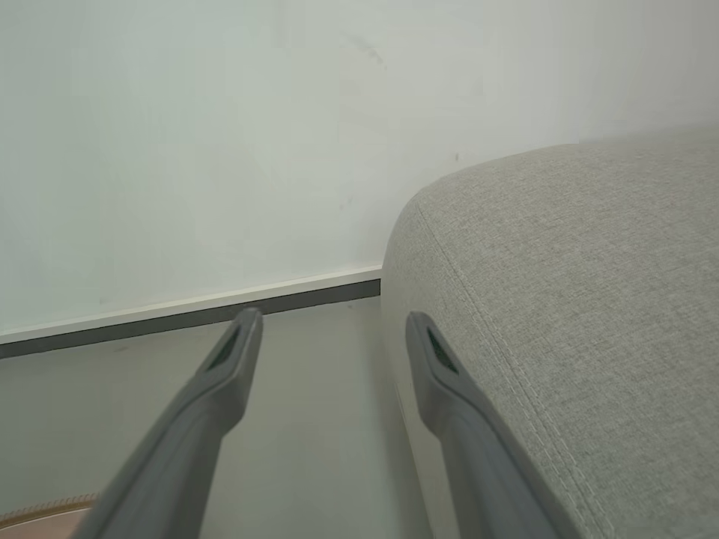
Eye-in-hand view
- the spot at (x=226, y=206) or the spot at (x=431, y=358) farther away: The spot at (x=226, y=206)
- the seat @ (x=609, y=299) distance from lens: 19.6 cm
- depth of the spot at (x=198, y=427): 6.9 cm
